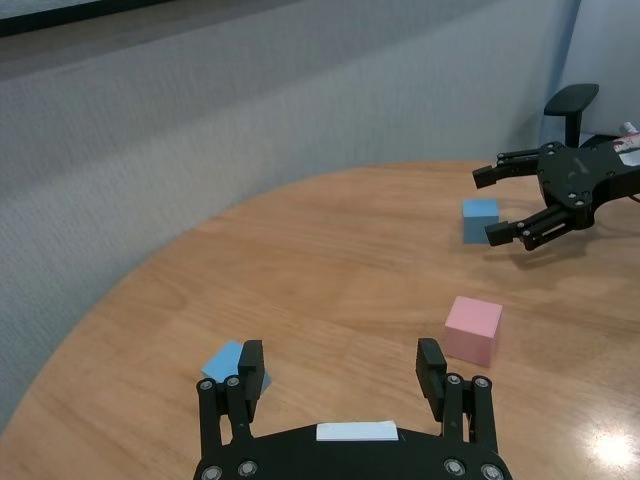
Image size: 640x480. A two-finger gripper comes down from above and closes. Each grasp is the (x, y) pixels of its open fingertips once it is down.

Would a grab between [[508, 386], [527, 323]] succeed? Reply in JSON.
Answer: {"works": false, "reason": "slips"}

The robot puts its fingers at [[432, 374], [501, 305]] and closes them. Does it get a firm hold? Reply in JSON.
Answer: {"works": true}

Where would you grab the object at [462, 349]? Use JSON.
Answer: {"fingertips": [[435, 328], [514, 350]]}

